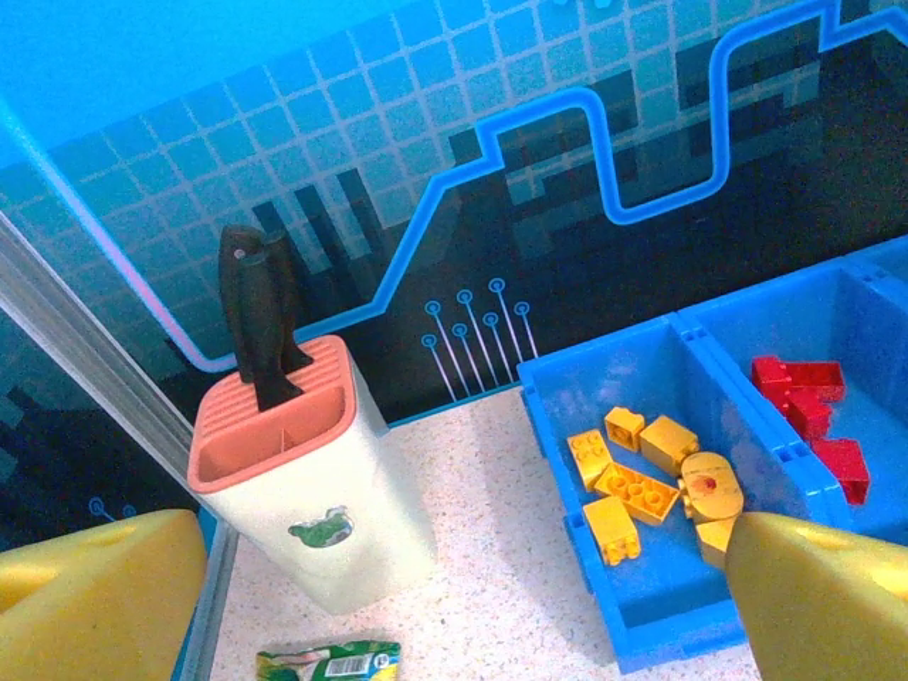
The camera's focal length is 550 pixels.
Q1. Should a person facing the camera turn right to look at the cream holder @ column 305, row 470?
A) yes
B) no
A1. A

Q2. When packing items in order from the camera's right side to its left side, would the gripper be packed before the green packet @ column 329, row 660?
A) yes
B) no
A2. A

